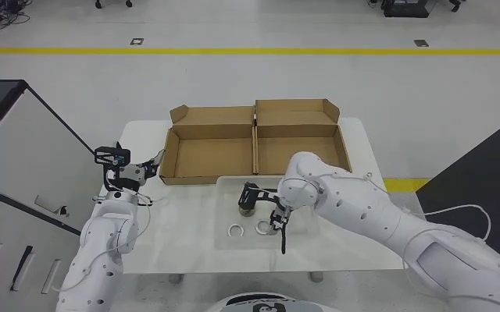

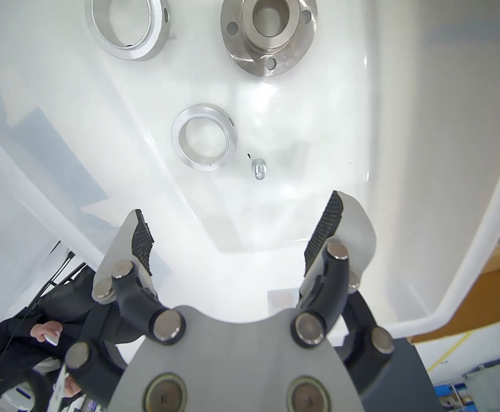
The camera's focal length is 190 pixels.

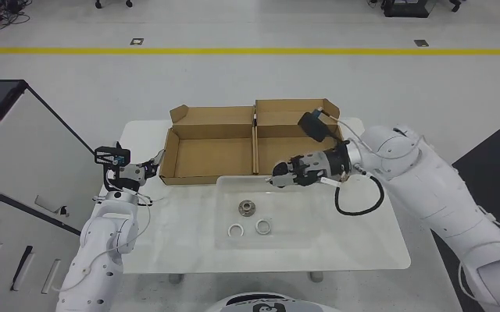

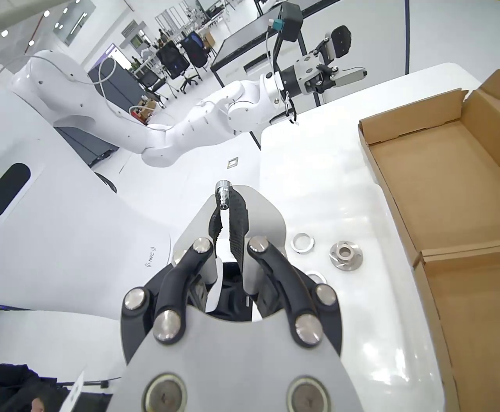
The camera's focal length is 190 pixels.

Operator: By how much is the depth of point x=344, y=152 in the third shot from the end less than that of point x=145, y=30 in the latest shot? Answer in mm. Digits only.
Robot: 4216
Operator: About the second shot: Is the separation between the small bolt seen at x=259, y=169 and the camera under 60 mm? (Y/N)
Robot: N
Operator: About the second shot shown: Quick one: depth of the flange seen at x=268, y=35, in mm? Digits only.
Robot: 99
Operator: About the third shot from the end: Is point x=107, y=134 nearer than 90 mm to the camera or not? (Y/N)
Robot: N
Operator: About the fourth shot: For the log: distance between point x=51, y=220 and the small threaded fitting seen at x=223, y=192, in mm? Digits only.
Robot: 267
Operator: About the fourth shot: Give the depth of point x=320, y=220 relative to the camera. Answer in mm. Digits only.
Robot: 414
